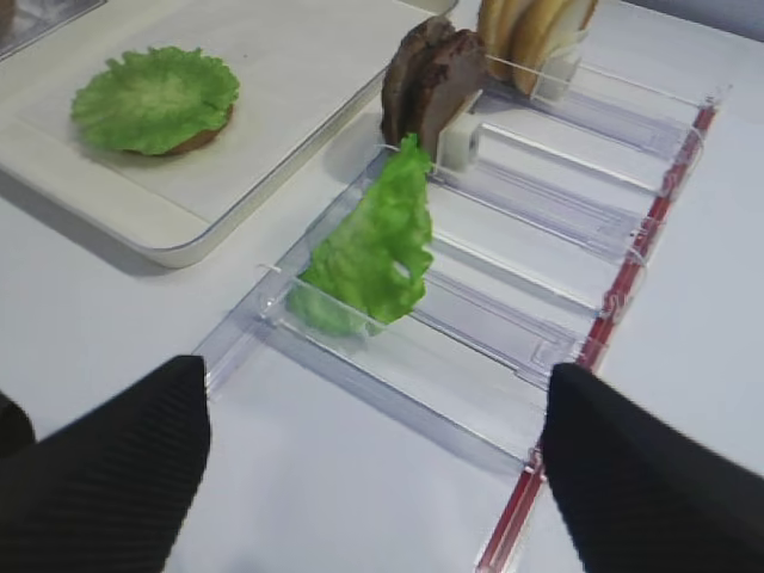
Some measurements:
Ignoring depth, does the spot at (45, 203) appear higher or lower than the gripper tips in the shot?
Higher
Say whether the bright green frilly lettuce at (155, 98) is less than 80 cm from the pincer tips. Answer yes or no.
Yes
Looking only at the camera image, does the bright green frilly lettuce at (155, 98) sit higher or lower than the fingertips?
Higher
